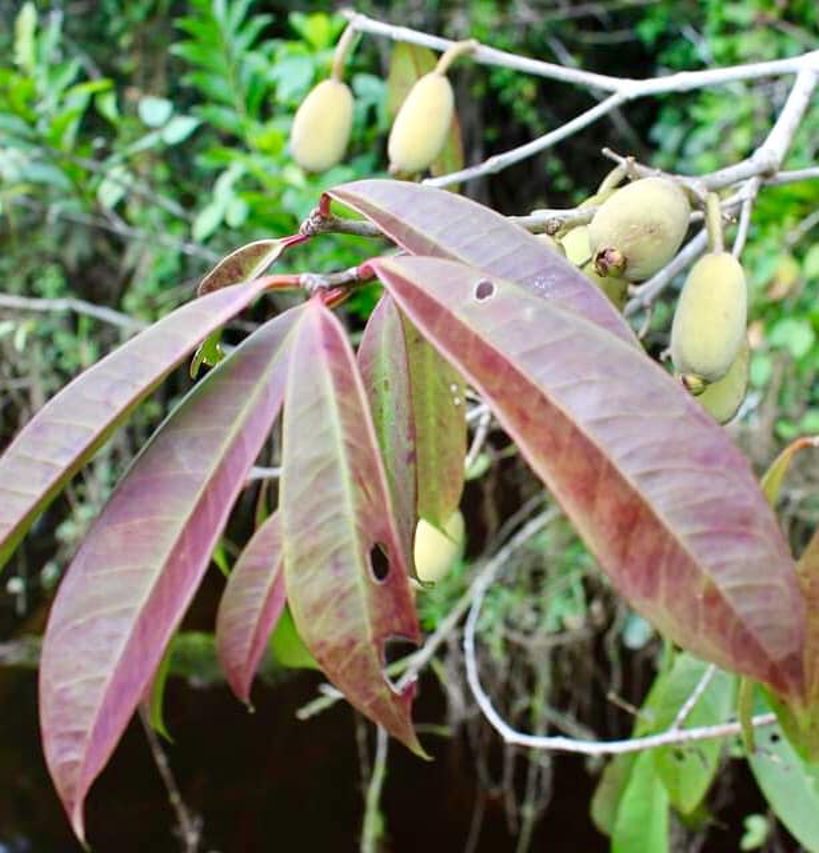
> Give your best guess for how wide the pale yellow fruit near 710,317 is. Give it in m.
The pale yellow fruit near 710,317 is approximately 0.018 m in width.
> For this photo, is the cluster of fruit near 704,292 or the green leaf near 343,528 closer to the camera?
The nearer to the camera, of the cluster of fruit near 704,292 and the green leaf near 343,528, is the green leaf.
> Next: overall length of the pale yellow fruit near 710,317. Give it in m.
Measured end to end, the pale yellow fruit near 710,317 is approximately 0.032 m.
